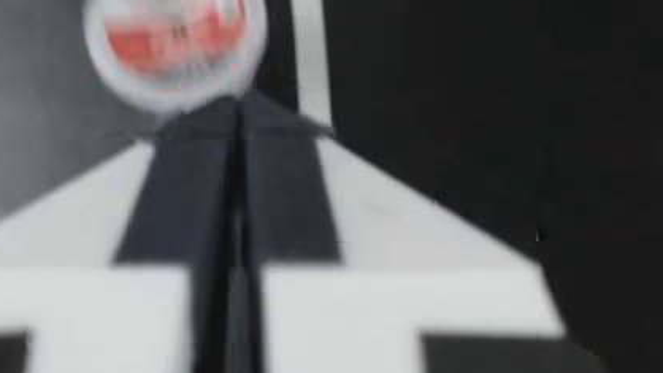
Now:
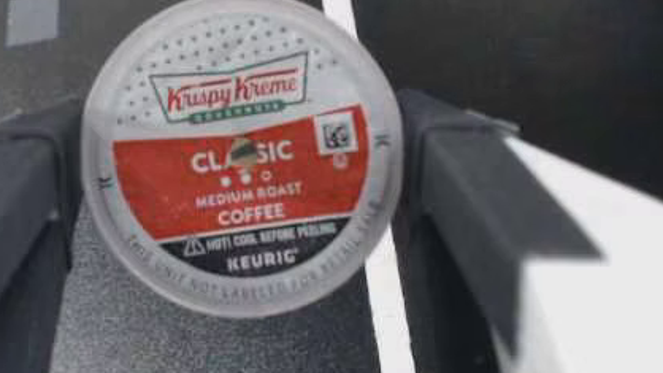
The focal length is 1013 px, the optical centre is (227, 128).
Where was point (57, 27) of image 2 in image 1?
out of view
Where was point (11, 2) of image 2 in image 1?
out of view
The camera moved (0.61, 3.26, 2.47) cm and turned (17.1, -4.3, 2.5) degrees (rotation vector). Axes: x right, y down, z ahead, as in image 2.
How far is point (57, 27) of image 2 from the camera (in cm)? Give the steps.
Same point in image 1: out of view, so can't triangulate
Estimated depth: about 35.1 cm
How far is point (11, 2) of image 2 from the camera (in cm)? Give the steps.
Same point in image 1: out of view, so can't triangulate
Estimated depth: about 36.1 cm
